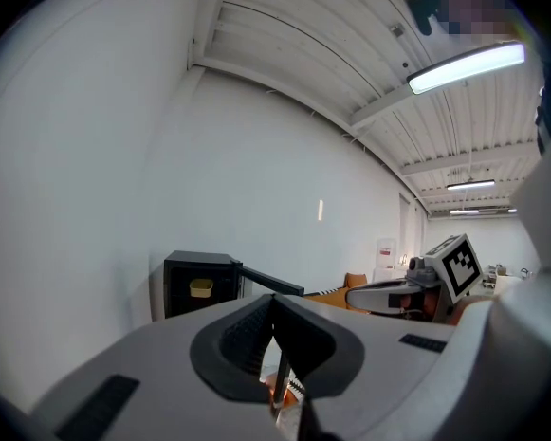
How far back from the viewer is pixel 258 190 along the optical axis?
3.839 ft

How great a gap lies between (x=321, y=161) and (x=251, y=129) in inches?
33.21

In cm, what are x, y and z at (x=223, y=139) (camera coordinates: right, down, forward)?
(-42.0, -66.5, 104.7)

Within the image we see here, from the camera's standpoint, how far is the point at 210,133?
3.273 feet

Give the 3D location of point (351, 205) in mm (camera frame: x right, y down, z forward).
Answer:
(988, -202, 1754)

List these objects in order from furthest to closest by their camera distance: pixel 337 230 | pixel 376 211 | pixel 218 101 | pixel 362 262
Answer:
pixel 376 211 > pixel 362 262 > pixel 337 230 > pixel 218 101

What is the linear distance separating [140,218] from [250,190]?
0.833 m

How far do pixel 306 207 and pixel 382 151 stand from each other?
2.032 m

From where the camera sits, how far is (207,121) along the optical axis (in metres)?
0.987

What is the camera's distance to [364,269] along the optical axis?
6.152ft

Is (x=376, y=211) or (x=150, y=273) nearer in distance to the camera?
(x=150, y=273)

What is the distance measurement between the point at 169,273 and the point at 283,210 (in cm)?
97.8

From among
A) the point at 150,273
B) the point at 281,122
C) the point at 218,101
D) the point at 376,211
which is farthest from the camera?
the point at 376,211

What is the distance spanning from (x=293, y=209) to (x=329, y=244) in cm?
60.3

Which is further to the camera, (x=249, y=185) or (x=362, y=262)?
(x=362, y=262)

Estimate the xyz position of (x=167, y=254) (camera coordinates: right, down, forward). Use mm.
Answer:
(-738, 230, 817)

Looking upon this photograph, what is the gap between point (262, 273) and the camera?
590mm

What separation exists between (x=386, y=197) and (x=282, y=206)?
2.325 meters

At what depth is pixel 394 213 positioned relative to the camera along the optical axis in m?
2.521

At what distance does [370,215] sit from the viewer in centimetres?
198.7

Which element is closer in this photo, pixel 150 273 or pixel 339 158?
pixel 150 273

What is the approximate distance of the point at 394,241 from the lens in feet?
6.063

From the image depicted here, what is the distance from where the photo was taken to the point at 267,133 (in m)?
1.244
